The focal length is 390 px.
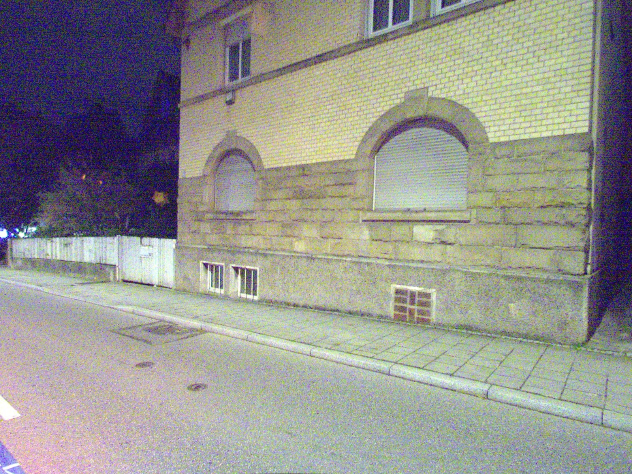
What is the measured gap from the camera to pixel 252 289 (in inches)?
374

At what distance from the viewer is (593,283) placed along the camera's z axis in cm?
509

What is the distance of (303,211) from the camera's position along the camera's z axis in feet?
26.1

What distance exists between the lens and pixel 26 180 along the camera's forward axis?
2638cm

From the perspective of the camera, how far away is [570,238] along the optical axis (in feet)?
17.3

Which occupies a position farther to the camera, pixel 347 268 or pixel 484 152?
pixel 347 268

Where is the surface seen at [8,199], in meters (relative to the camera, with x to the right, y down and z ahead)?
(-20.93, -2.49, 25.55)

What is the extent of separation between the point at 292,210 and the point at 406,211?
8.26 ft

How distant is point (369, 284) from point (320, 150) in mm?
2714

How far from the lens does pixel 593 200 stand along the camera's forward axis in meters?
5.12

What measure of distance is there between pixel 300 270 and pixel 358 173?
2205mm

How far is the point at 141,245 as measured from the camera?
1209 cm

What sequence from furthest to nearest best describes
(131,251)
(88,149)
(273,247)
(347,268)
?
1. (88,149)
2. (131,251)
3. (273,247)
4. (347,268)

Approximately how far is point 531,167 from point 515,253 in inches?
45.4

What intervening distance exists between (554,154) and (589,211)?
81cm

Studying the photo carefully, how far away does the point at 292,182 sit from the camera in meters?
8.14

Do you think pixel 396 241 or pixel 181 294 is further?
pixel 181 294

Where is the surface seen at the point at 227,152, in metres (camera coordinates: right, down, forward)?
(-2.21, -2.04, 9.66)

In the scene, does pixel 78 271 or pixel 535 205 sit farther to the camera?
pixel 78 271

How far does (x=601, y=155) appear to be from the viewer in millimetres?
5388

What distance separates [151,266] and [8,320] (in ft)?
15.3

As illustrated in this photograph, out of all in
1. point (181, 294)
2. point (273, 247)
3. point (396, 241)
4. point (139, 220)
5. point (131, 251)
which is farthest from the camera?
point (139, 220)

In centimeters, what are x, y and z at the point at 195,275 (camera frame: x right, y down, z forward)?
(-317, 98, 1017)
